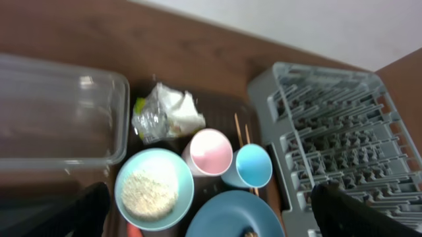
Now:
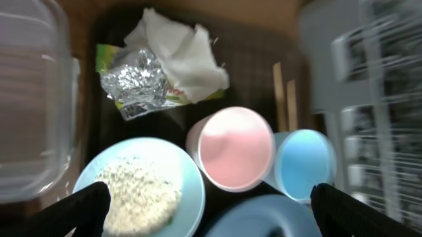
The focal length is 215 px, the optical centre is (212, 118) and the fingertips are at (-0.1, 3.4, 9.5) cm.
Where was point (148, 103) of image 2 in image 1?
[158, 135]
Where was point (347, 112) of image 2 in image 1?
[282, 140]
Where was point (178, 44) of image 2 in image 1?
[175, 101]
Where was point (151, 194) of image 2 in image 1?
[159, 191]
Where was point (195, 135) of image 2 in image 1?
[187, 150]
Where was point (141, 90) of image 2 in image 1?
[153, 127]
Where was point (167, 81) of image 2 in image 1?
[169, 121]
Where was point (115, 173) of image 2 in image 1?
[136, 176]
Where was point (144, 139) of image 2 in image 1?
[156, 151]
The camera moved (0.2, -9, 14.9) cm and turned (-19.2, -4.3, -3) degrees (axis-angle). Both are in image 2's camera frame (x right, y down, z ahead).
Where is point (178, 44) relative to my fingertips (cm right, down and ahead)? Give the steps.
Match in image 1: (175, 101)
Lens distortion: small
With the camera's turn undone = (175, 101) rotated by (19.2, 4.3, 3) degrees = (192, 22)
Parallax in y = 22 − 44 = -22 px
Pixels from centre = 22 − 118 = -96 px
Depth = (focal length × move down − pixels from centre × move ahead) / parallax = (215 × (-9) − (-96) × 14.9) / (-22) = (-1935 − (-1430.4)) / (-22) = -504.6 / (-22) = 22.9 cm
Right of the camera = (x − centre x) × depth / focal length = (178 − 212) × 22.9 / 215 = -3.6 cm
Down from the camera = (y − centre y) × depth / focal length = (44 − 118) × 22.9 / 215 = -7.9 cm
From the fingertips = (right, down, depth) − fingertips = (-3.6, -7.9, 22.9) − (-0.1, 3.4, 9.5) = (-3.5, -11.3, 13.4) cm
Would the fingertips close on that exact spot? no
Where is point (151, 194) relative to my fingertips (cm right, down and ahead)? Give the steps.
Match in image 1: (159, 191)
Lens distortion: small
With the camera's turn undone = (159, 191) rotated by (19.2, 4.3, 3) degrees = (177, 114)
Parallax in y = 114 − 194 = -80 px
Pixels from centre = 114 − 118 = -4 px
Depth = (focal length × move down − pixels from centre × move ahead) / parallax = (215 × (-9) − (-4) × 14.9) / (-80) = (-1935 − (-59.6)) / (-80) = -1875.4 / (-80) = 23.4 cm
Right of the camera = (x − centre x) × depth / focal length = (151 − 212) × 23.4 / 215 = -6.6 cm
Down from the camera = (y − centre y) × depth / focal length = (194 − 118) × 23.4 / 215 = 8.3 cm
From the fingertips = (right, down, depth) − fingertips = (-6.6, 8.3, 23.4) − (-0.1, 3.4, 9.5) = (-6.5, 4.9, 13.9) cm
Would the fingertips close on that exact spot? no
